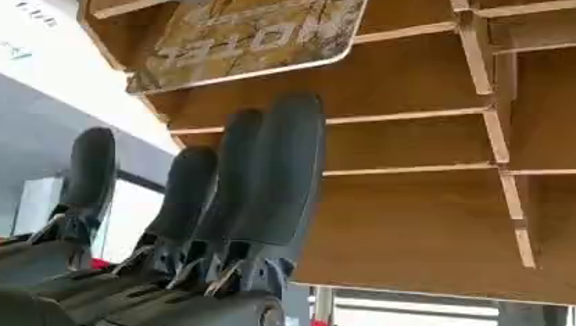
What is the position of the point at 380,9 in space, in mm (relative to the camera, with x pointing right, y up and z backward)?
(23, 39, -154)

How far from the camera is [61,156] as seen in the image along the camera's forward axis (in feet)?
10.580

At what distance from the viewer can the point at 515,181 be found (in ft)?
0.594

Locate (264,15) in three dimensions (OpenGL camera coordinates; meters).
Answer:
(-0.006, 0.032, -0.132)

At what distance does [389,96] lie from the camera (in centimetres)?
17.3

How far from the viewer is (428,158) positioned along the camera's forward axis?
0.607 feet

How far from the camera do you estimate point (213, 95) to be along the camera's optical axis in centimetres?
20.0

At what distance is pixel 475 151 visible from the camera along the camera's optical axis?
0.593ft

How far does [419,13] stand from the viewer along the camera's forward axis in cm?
14.8

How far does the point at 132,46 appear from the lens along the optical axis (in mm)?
186

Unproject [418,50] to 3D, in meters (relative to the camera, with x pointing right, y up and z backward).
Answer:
(0.037, 0.032, -0.177)

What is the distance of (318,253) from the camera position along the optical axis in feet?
0.816
